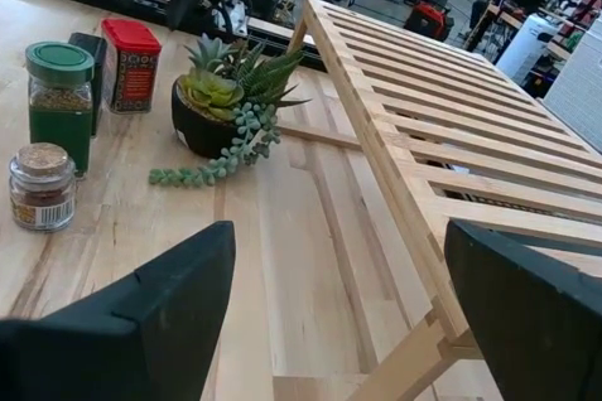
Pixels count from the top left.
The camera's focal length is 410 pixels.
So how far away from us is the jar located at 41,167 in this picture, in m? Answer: Around 0.273 m.
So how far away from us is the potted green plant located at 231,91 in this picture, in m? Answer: Around 0.406 m.
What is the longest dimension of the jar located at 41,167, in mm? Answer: I'd say 63 mm.
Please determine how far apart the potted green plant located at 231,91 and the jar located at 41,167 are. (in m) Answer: I'd say 0.187 m.
